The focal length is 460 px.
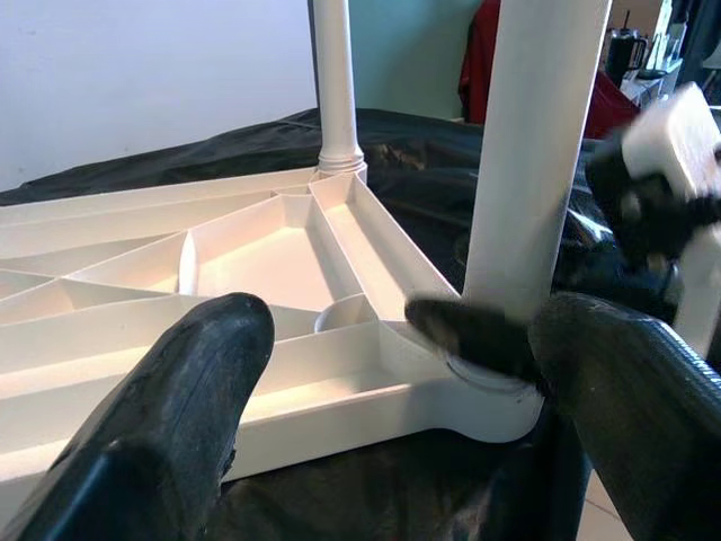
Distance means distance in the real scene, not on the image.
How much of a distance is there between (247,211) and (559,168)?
0.924ft

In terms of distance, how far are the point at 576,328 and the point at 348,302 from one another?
18.5 centimetres

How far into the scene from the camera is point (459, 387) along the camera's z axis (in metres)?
0.219

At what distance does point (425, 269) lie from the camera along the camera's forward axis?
11.53 inches

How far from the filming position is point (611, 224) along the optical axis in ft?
0.480

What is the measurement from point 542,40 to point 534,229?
67 millimetres

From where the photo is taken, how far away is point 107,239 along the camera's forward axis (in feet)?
1.203

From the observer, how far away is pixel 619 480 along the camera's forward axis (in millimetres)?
72

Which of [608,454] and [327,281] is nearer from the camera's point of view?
[608,454]

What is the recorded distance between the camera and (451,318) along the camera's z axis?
0.661 feet

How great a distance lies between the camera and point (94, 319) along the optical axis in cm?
25.8

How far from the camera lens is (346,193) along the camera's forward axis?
445 millimetres

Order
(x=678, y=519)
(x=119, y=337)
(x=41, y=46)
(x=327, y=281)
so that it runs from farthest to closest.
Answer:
1. (x=41, y=46)
2. (x=327, y=281)
3. (x=119, y=337)
4. (x=678, y=519)

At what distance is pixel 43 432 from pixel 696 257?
0.264 meters

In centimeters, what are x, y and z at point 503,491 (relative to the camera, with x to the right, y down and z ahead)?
(6.0, 9.8, 20.1)

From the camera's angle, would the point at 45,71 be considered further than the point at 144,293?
Yes

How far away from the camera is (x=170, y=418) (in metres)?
0.061

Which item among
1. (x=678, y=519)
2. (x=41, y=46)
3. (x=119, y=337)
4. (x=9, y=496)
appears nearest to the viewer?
(x=678, y=519)

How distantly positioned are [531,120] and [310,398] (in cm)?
16.7

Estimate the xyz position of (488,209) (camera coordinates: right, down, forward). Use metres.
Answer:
(0.049, -0.025, 0.185)

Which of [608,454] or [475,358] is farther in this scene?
[475,358]

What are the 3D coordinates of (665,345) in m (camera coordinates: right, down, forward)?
(0.047, 0.012, 0.071)

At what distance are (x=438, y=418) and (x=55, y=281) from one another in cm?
25.0
